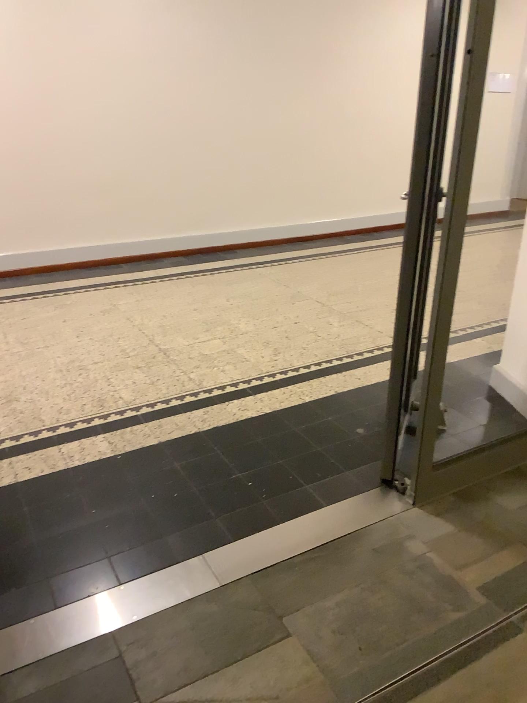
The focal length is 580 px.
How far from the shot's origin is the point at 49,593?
1823mm

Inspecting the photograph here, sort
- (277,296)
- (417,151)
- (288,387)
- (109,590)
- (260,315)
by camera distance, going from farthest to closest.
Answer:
(277,296) → (260,315) → (288,387) → (417,151) → (109,590)

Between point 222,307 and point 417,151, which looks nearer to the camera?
point 417,151

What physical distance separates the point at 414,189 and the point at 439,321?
1.89ft

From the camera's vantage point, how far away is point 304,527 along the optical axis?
2115mm

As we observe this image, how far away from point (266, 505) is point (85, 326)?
2.27m

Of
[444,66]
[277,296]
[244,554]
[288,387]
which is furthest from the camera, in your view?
[277,296]

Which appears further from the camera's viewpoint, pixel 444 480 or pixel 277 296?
pixel 277 296

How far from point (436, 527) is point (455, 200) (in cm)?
124

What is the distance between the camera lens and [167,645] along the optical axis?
165 cm

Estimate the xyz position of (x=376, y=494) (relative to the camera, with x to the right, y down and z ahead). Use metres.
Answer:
(0.45, 0.59, 2.30)

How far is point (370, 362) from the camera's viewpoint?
3.50 m

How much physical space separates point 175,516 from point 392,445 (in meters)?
0.89

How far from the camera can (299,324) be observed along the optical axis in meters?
4.04

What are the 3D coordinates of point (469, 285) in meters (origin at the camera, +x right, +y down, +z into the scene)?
(1.54, -0.43, 4.34)

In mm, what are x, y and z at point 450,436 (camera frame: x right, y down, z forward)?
(843, 416, 2615)

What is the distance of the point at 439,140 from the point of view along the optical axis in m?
2.22

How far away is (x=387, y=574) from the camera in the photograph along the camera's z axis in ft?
6.26

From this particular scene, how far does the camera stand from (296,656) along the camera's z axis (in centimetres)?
162

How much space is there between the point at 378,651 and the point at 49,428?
1.81m

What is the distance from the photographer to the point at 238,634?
169 cm

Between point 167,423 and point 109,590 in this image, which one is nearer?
point 109,590

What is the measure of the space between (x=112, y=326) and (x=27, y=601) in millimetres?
2403
